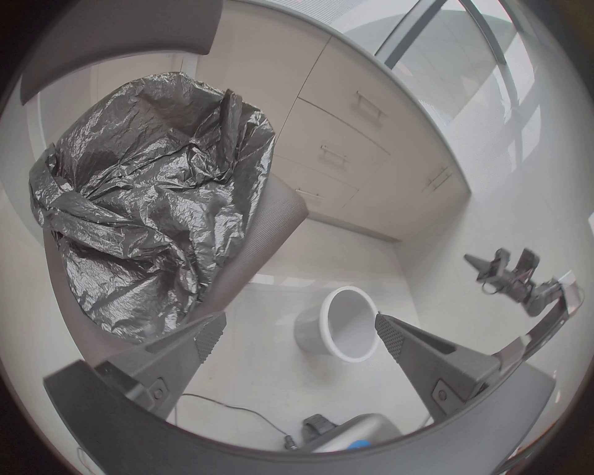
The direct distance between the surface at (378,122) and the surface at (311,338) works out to 775 mm.
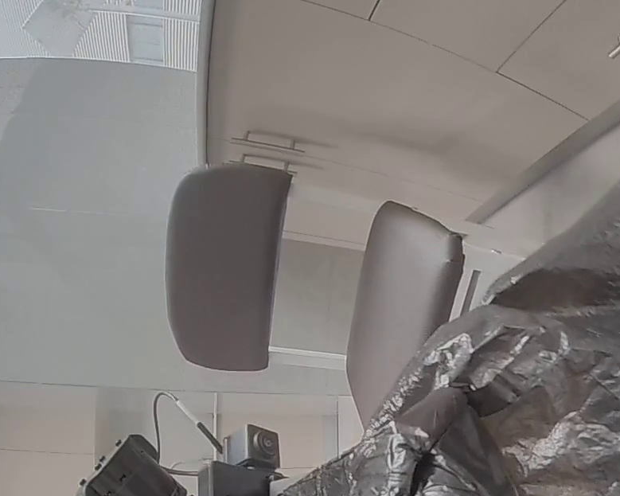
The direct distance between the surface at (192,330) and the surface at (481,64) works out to 694 mm.
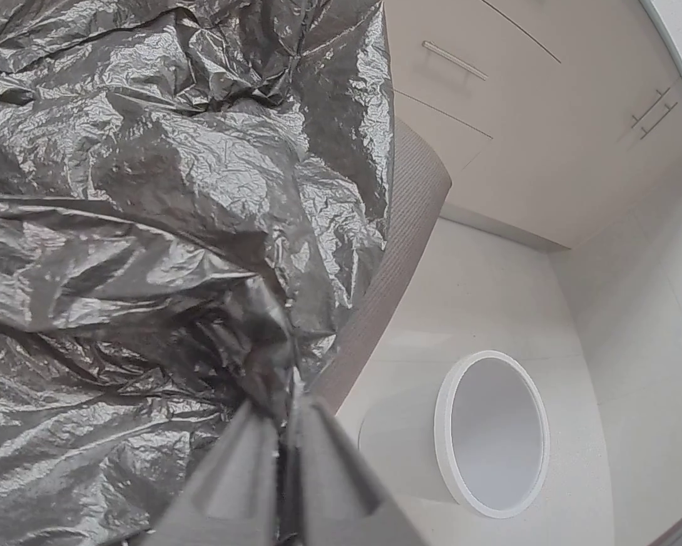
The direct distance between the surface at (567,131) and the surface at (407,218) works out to 771 mm.
